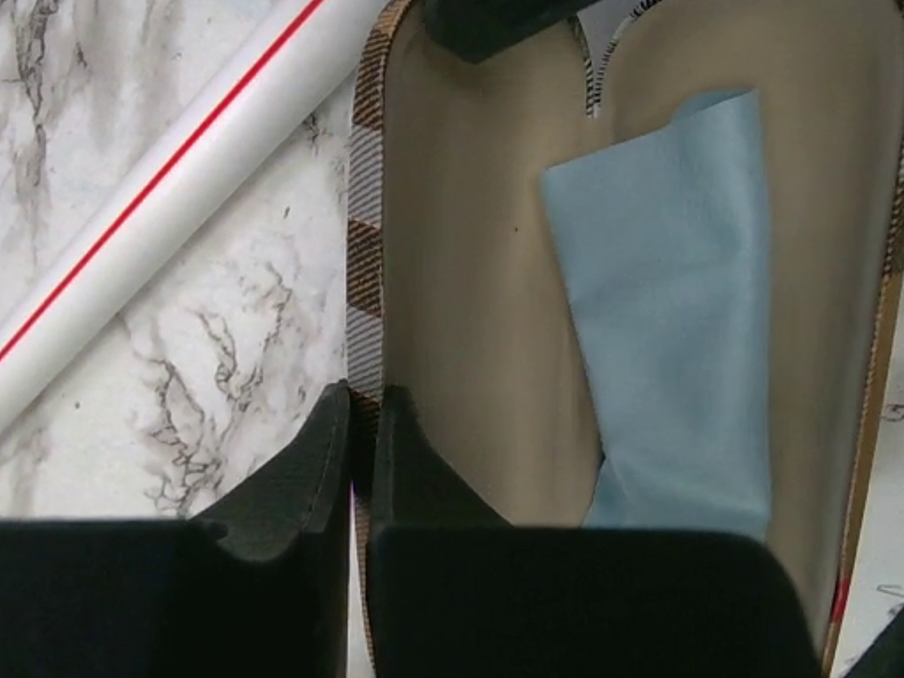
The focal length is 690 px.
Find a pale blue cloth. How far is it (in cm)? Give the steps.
Location: (657, 216)
Edges: (576, 329), (766, 313)
Apparent span = √((766 - 576)² + (329 - 313)²) = 191 px
True span ≈ 3.9 cm
Depth = focal length · true span / apparent span = 690 · 3.9 / 191 = 14.1 cm
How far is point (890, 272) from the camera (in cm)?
12.4
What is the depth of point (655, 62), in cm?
14.2
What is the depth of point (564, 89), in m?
0.149
